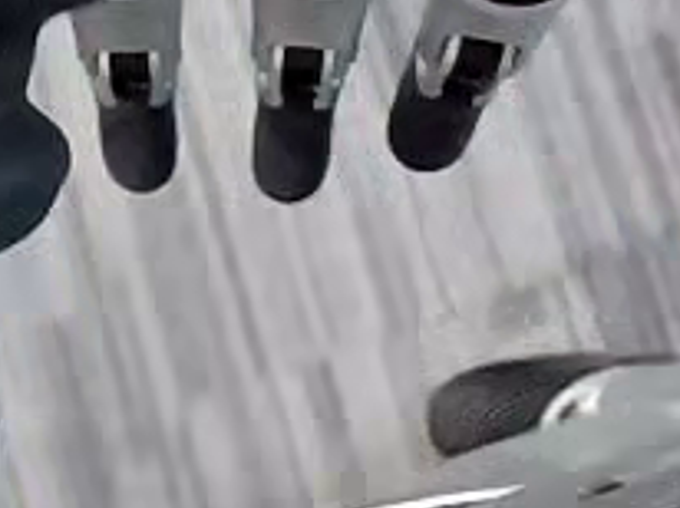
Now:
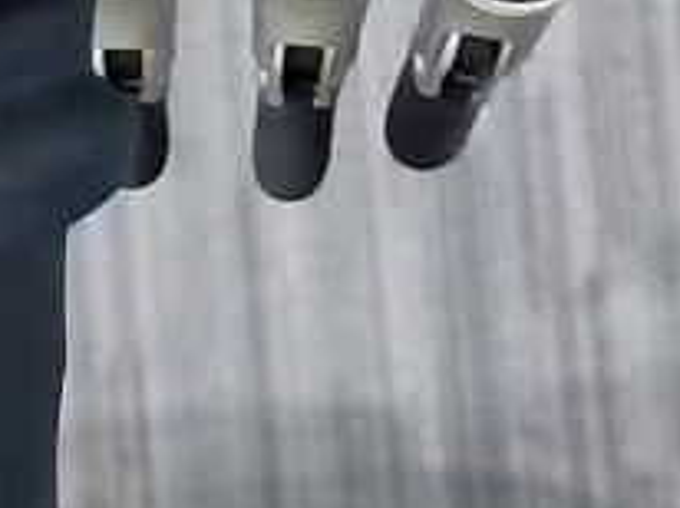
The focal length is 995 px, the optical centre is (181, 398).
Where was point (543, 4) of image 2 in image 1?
on the gripper
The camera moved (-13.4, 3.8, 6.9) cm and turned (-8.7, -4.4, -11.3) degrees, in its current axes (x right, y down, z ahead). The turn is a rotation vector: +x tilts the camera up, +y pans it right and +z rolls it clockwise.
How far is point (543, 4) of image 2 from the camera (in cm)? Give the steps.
Match in image 1: it moves with the camera, so can't triangulate
Depth ≈ 13.7 cm
